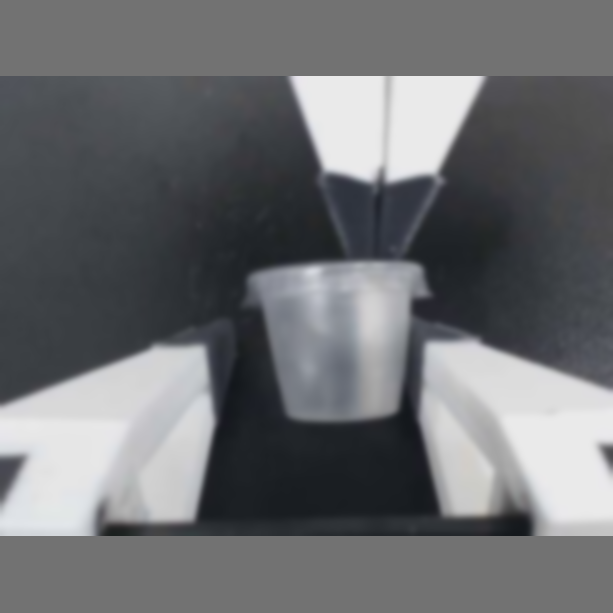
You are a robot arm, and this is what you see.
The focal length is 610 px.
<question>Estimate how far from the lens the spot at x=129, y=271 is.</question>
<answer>170mm</answer>
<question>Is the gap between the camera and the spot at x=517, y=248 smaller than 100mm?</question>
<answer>No</answer>
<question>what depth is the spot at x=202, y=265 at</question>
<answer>171mm</answer>
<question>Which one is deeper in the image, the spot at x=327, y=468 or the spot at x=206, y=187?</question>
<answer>The spot at x=206, y=187</answer>
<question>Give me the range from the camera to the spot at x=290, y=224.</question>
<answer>175mm</answer>
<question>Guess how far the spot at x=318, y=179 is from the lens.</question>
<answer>181mm</answer>
